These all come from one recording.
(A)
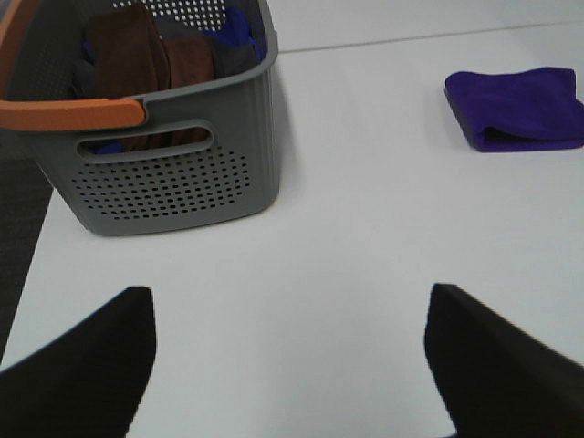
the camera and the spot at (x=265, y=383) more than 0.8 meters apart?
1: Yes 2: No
2
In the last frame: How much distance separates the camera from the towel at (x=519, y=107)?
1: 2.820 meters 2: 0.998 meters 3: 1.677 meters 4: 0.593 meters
4
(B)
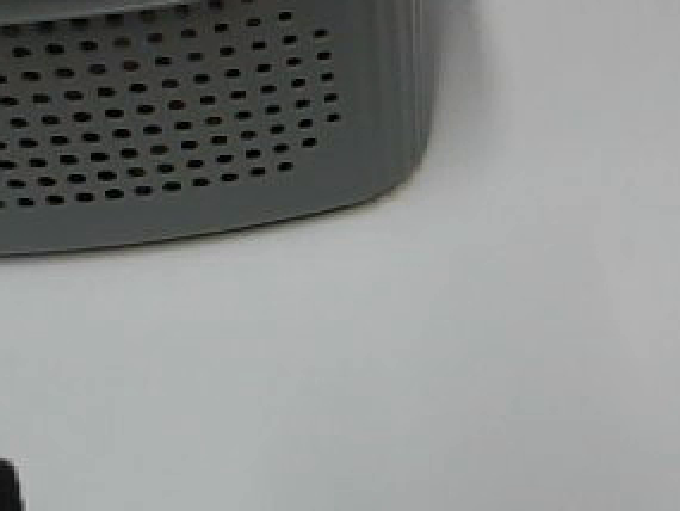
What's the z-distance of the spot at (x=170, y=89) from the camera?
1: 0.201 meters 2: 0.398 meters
2
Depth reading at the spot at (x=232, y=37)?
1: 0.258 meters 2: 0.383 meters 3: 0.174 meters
2
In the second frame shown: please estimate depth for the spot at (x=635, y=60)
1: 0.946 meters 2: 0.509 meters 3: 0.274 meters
2
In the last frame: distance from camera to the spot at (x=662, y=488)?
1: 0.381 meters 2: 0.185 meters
1
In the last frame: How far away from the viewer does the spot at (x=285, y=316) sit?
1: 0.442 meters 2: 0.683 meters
1
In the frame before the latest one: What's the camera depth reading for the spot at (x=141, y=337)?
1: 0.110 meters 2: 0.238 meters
1
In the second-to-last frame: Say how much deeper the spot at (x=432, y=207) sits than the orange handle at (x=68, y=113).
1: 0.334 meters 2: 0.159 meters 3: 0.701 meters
2
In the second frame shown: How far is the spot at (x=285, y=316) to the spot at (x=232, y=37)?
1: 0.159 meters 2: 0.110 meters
2
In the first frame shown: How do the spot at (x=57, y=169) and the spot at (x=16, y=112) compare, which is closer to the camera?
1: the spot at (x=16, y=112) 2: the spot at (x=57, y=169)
1
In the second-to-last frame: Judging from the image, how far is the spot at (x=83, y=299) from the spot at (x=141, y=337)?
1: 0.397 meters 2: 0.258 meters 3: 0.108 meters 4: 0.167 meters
1
